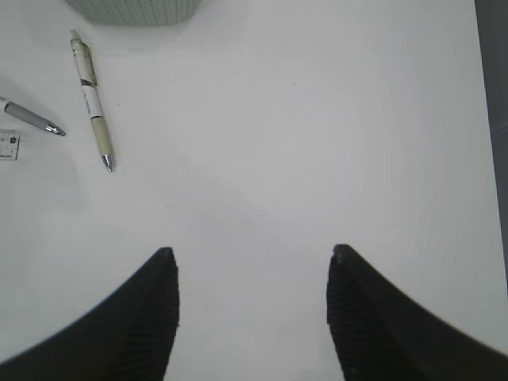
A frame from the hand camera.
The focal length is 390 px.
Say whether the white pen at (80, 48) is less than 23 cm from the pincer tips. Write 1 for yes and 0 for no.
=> 0
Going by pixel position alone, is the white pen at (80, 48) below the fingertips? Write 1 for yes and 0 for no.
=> 0
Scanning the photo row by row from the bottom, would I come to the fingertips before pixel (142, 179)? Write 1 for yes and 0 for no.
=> 1
